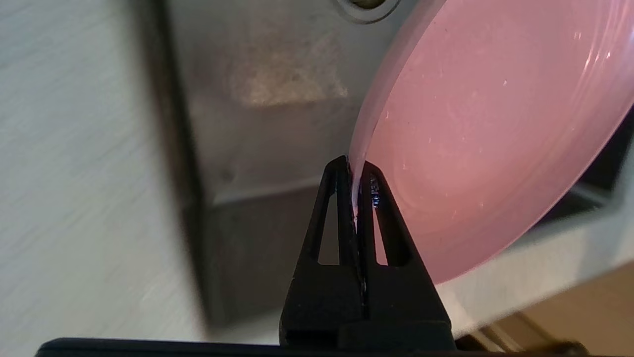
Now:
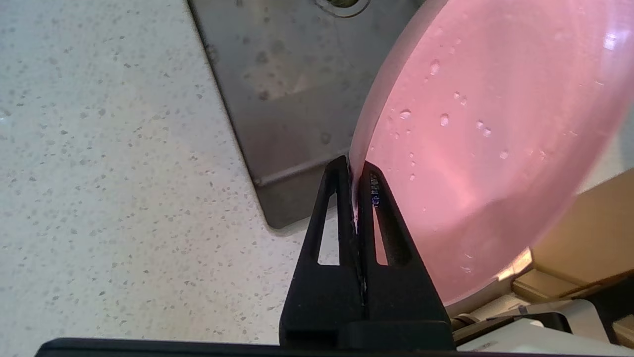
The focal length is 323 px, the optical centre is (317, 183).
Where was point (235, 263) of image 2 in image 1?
out of view
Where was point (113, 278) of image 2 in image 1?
out of view
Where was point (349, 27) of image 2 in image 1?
[363, 39]
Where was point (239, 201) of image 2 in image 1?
[177, 328]
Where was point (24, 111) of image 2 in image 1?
out of view
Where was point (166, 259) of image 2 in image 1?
out of view
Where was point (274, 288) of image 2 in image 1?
out of view
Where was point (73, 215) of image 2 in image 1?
out of view
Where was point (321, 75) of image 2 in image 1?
[314, 91]
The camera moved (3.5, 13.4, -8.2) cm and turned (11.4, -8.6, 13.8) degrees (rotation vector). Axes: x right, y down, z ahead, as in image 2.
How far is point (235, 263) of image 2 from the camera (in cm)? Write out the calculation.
Same point in image 1: out of view, so can't triangulate
Depth by eye: about 27.9 cm
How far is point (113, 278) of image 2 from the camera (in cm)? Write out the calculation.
Same point in image 1: out of view, so can't triangulate
Depth by eye: about 25.2 cm
